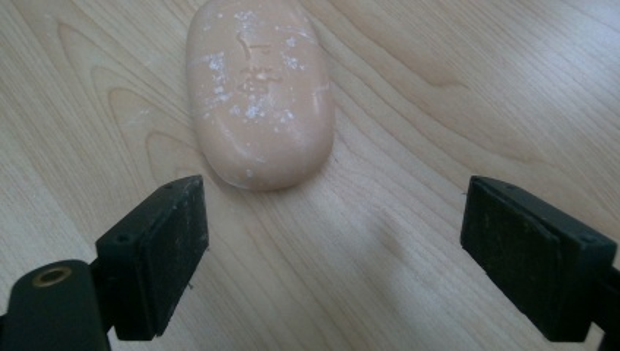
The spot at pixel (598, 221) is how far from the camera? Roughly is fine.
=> 14 cm
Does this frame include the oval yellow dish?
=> no
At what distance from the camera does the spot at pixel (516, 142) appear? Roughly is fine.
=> 15 cm
